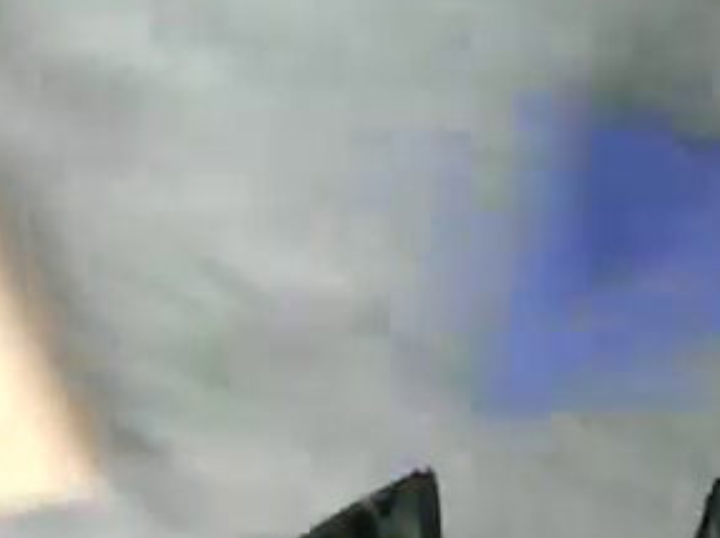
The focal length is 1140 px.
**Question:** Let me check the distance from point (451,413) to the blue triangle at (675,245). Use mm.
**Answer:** 42 mm.

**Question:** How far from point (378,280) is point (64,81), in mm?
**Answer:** 50 mm.

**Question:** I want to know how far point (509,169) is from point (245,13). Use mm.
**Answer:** 41 mm.

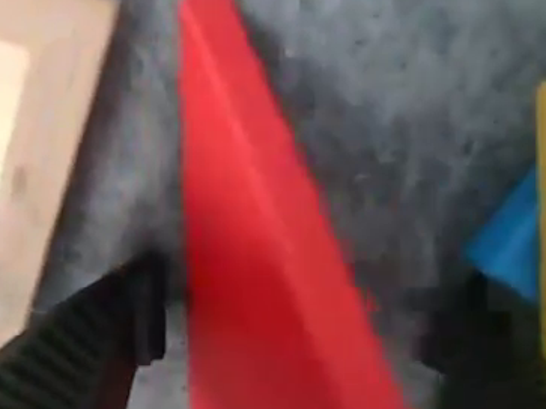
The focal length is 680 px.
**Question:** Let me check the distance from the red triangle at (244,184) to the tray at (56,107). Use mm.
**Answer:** 31 mm.

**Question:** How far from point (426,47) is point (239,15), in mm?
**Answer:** 29 mm.

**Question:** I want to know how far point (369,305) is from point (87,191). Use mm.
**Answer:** 53 mm.

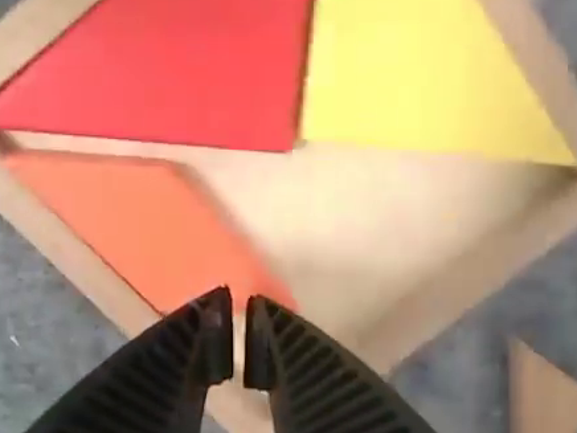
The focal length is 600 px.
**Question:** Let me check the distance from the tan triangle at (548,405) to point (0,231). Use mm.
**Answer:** 160 mm.

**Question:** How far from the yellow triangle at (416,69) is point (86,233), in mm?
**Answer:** 83 mm.

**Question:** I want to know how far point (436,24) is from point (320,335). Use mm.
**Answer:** 72 mm.

